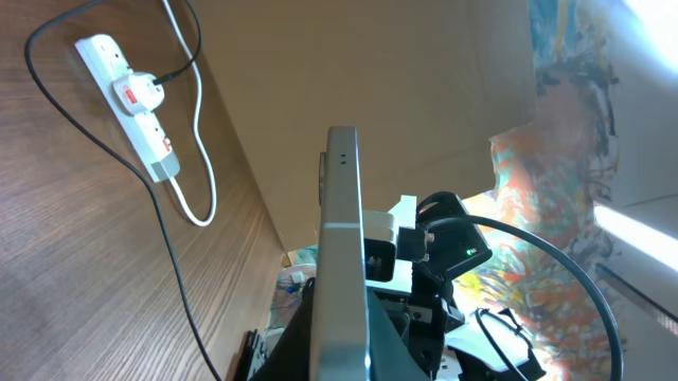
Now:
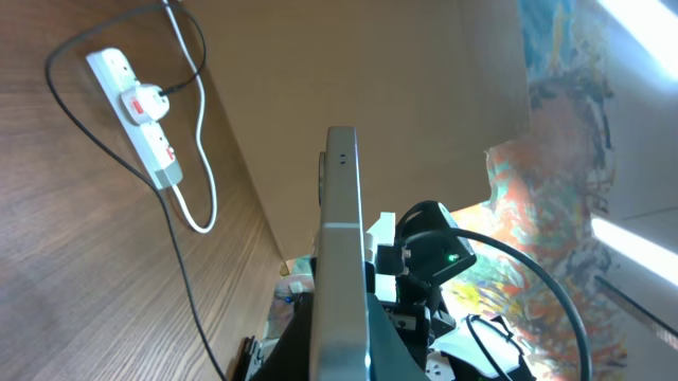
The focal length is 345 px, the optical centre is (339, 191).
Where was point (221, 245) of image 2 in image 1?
[222, 238]
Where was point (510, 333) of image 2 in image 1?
[518, 327]
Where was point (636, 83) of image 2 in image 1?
[641, 67]
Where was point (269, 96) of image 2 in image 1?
[268, 85]
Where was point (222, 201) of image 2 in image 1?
[222, 193]
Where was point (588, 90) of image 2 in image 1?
[592, 76]
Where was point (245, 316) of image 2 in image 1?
[247, 309]
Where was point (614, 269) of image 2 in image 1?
[616, 256]
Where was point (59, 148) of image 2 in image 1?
[48, 141]
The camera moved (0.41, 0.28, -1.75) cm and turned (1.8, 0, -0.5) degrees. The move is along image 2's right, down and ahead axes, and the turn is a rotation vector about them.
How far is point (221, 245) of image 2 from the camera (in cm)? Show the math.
Same point in image 1: (222, 238)
Lens distortion: small
Without the rotation = (222, 238) rotated by (-1.8, 0, 0.5) degrees = (221, 248)
Parallax in y = 248 − 245 = 3 px, too small to triangulate
Estimated depth ≈ 67.9 cm
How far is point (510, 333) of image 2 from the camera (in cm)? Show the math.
Same point in image 1: (518, 327)
Lens distortion: small
Without the rotation = (518, 327) rotated by (-1.8, 0, 0.5) degrees = (519, 341)
Parallax in x = 519 − 510 = 9 px, too small to triangulate
Estimated depth ≈ 47.4 cm
